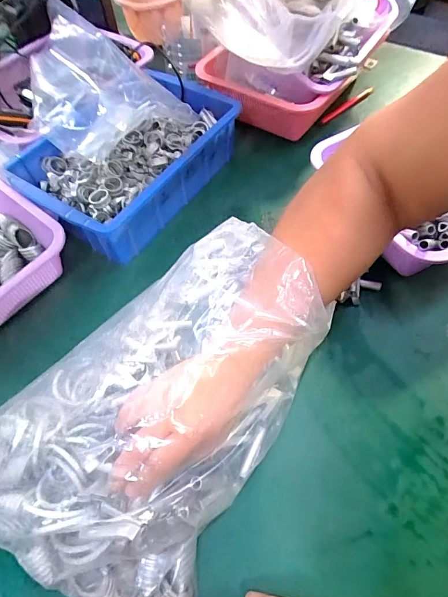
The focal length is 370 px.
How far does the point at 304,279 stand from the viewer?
0.29 meters

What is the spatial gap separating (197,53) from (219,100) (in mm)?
129

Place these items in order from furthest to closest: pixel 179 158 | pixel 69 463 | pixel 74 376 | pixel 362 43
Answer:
pixel 362 43
pixel 179 158
pixel 74 376
pixel 69 463

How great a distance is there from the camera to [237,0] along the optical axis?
0.46 metres

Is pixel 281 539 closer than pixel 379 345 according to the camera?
Yes

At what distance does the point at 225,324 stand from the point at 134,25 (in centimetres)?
69.8

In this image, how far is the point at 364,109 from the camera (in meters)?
0.65

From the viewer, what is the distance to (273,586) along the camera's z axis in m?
0.31

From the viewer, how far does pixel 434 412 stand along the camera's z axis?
0.38 m

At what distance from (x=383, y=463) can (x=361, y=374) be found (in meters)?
0.09

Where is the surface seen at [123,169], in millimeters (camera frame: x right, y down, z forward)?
(-129, -165, 470)

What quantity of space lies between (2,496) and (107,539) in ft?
0.34

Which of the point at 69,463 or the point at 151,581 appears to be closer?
the point at 151,581

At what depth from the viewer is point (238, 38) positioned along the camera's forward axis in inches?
20.29

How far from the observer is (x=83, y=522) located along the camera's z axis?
28.7cm

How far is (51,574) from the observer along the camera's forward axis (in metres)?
0.29

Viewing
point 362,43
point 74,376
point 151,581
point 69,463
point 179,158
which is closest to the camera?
point 151,581

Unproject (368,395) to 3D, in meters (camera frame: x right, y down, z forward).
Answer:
(0.151, 0.102, 0.390)

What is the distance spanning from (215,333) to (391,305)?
0.26 metres

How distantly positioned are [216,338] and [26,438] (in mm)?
208

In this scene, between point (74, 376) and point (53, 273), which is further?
point (53, 273)

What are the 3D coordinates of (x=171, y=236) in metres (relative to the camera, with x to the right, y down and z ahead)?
(-0.070, -0.082, 0.492)

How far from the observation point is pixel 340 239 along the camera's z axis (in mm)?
292
